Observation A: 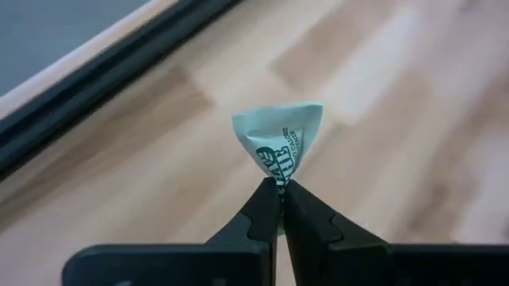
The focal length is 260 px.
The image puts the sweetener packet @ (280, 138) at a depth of 10.9 centimeters.
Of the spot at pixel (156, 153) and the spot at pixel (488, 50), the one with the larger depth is the spot at pixel (488, 50).
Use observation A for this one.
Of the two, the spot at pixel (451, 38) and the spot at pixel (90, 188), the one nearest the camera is the spot at pixel (90, 188).
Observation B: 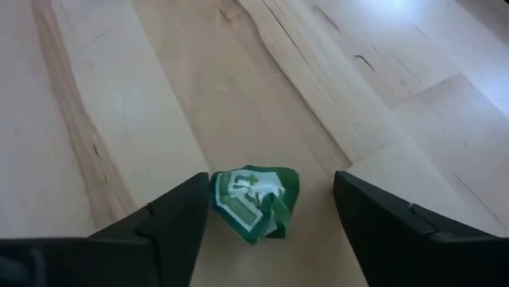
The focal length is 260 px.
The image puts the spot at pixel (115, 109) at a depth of 12.6 centimeters.
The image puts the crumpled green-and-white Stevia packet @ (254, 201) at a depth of 8.9 centimeters.
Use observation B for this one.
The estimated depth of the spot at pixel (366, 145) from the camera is 11.6 centimeters.
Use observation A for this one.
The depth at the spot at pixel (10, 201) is 15.5 centimeters.
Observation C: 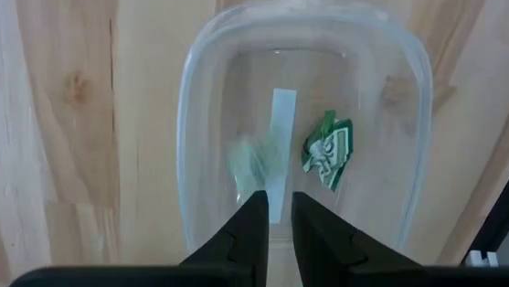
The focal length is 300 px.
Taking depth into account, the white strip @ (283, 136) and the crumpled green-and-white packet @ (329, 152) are 2.8 centimeters apart.
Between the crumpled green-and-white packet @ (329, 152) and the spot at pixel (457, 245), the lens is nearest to the crumpled green-and-white packet @ (329, 152).
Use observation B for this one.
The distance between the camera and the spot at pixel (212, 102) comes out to 12.6 centimeters.
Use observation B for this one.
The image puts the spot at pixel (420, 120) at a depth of 11.9 centimeters.
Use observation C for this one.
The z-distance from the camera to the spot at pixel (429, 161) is 18.0 centimeters.
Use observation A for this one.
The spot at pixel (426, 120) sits 25.4 centimeters from the camera.
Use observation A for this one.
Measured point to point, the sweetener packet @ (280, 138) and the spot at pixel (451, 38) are 29.3 centimeters apart.
